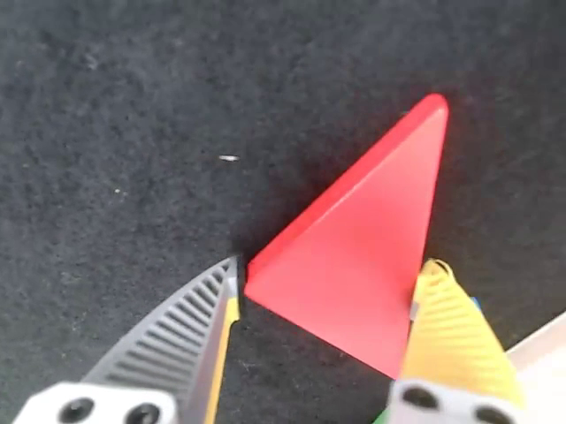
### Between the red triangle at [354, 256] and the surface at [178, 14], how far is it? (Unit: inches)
around 2.7 inches

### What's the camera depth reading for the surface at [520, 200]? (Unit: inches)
around 3.8 inches

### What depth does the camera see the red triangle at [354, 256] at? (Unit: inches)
around 4.0 inches

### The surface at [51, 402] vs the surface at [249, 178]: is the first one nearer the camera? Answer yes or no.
yes

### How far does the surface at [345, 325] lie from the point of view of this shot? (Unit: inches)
around 4.6 inches

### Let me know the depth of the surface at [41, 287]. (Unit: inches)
around 5.1 inches

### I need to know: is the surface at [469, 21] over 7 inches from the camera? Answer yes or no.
no

